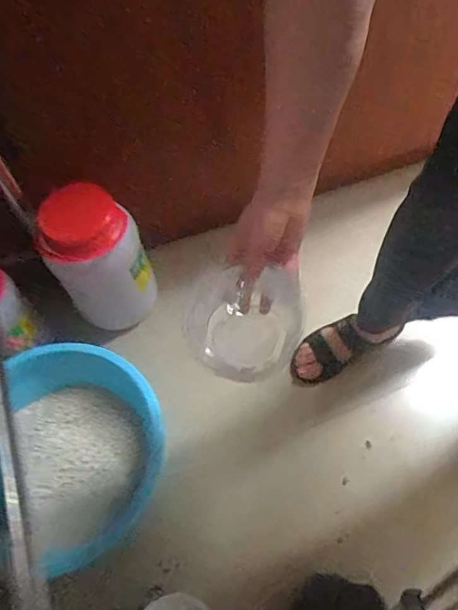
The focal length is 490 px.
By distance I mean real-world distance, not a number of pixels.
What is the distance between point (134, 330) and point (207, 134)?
0.443 metres

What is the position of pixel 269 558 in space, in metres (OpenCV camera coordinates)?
(0.066, 0.417, 0.806)

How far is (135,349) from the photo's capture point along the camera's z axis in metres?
1.027

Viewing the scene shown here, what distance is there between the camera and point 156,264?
1052 millimetres

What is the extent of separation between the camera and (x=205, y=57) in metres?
0.958

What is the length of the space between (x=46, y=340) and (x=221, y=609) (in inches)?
21.71

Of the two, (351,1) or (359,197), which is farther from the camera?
(359,197)

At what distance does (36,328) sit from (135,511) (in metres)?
0.379

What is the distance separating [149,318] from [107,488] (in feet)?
1.168

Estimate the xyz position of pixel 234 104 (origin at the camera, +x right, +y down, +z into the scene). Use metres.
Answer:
(0.011, -0.429, 1.047)

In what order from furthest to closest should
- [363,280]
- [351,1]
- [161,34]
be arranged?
1. [363,280]
2. [161,34]
3. [351,1]

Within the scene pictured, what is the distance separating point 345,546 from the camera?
80.3cm

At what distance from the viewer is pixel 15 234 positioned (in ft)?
2.828

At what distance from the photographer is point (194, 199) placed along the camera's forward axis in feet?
3.505

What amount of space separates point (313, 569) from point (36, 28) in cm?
95.4

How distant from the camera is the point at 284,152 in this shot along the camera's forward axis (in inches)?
19.00

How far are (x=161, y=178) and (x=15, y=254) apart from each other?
0.334 metres

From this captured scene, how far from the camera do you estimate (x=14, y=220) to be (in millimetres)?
846

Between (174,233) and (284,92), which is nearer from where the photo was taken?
(284,92)

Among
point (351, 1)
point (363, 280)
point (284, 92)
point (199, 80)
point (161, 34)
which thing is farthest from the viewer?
point (363, 280)

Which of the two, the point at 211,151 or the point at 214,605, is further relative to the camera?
the point at 211,151

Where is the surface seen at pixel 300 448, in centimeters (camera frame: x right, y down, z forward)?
(13.3, 26.9, 91.3)

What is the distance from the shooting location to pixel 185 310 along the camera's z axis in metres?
1.073
